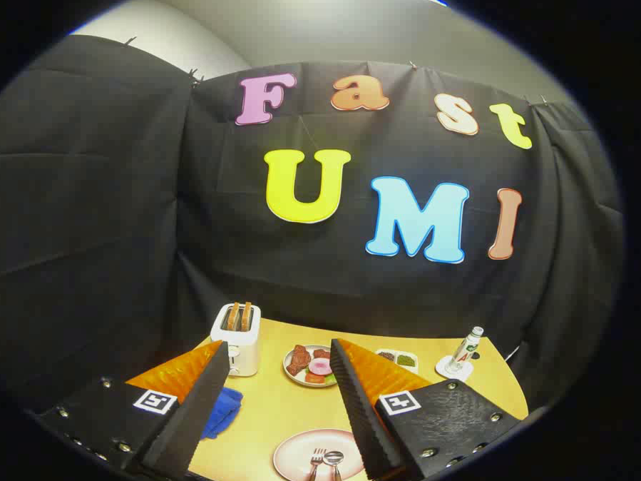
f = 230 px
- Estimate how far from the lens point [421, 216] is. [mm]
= 508
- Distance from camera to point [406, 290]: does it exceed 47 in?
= Nope
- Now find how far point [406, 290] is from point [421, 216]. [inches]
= 8
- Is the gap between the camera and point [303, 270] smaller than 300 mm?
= Nope
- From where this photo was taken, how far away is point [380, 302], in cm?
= 55
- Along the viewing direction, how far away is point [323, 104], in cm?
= 51
